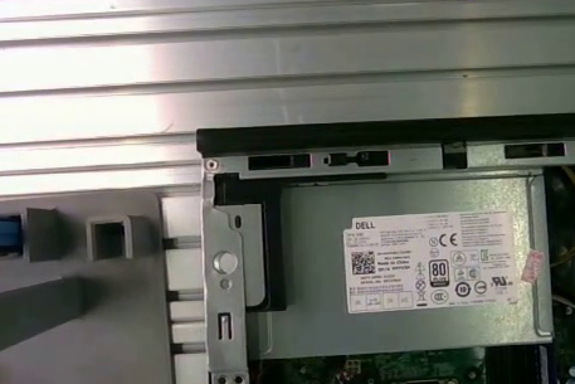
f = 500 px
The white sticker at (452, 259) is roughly 4 centimeters across.
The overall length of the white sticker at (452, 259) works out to 8 centimeters.
